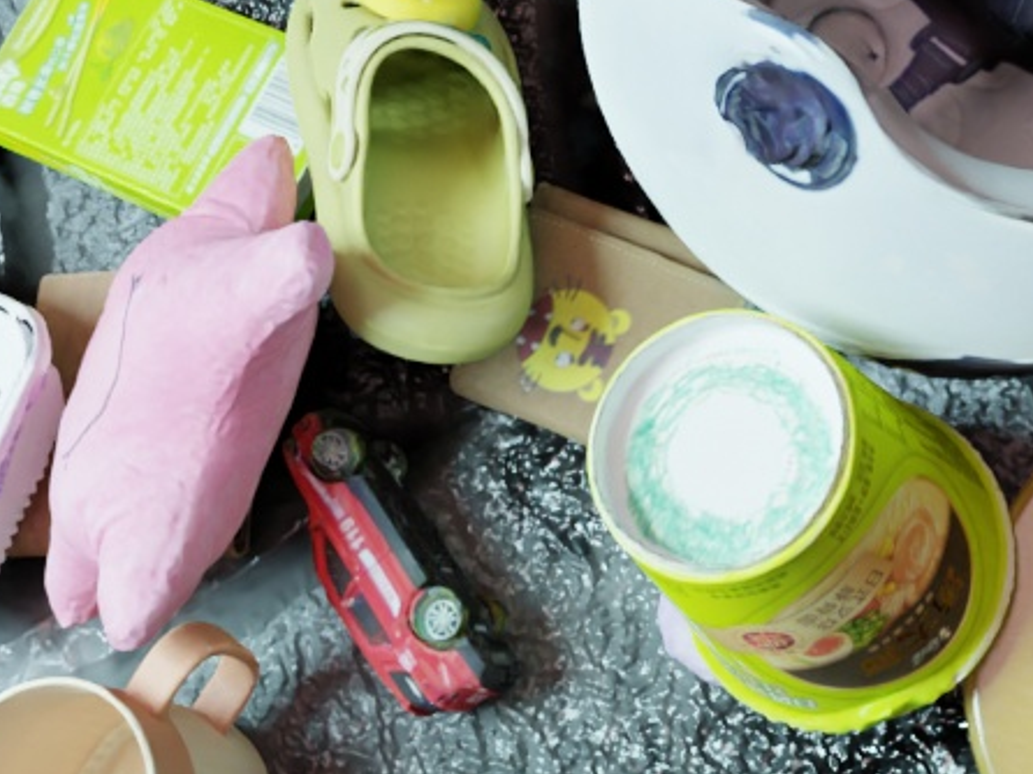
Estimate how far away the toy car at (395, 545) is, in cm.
75.8
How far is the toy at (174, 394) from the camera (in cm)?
75.7
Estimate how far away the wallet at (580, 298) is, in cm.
76.8
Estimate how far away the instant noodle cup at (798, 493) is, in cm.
63.9
